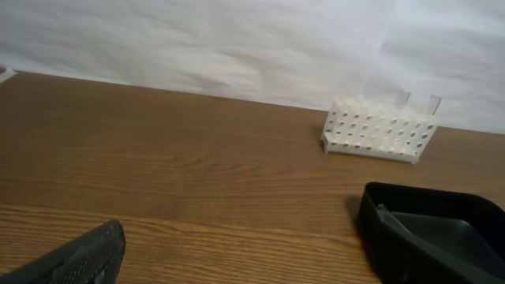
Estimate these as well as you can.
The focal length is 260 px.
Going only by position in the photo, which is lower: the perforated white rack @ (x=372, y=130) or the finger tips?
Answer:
the finger tips
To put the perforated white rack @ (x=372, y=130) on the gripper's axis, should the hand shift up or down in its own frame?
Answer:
down
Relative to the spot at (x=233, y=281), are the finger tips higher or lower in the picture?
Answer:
higher
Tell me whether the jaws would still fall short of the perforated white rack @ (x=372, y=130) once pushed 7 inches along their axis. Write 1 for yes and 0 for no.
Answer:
1
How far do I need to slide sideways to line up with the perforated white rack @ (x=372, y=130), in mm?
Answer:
right by 206 millimeters
